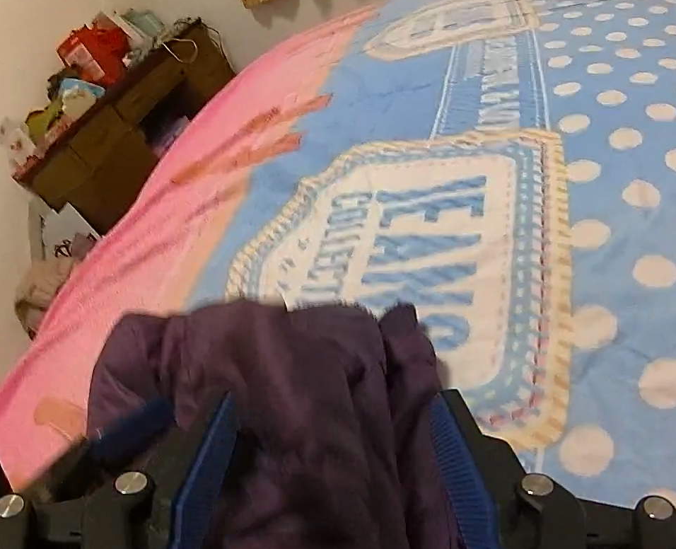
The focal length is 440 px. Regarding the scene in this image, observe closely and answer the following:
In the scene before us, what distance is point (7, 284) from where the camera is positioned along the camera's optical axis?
160.0 centimetres

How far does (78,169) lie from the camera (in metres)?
1.478

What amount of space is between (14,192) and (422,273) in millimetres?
2128

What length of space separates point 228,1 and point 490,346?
2270 mm

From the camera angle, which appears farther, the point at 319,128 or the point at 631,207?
the point at 319,128

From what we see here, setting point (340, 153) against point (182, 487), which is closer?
point (182, 487)

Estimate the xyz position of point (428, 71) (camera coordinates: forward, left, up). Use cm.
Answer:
(50.1, -11.4, 25.6)

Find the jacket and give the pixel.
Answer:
(299,436)

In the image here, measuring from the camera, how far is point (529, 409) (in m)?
0.192

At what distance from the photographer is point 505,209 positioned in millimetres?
283

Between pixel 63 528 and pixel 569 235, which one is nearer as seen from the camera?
pixel 63 528

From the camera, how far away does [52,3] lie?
1699 millimetres

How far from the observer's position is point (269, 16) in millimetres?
1895

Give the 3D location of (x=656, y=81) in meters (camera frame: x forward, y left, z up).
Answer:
(0.289, -0.289, 0.177)

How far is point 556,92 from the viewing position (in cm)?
34.8

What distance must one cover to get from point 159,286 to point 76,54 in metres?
2.050

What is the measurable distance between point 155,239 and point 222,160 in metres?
0.162

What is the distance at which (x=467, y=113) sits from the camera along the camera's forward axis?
388mm
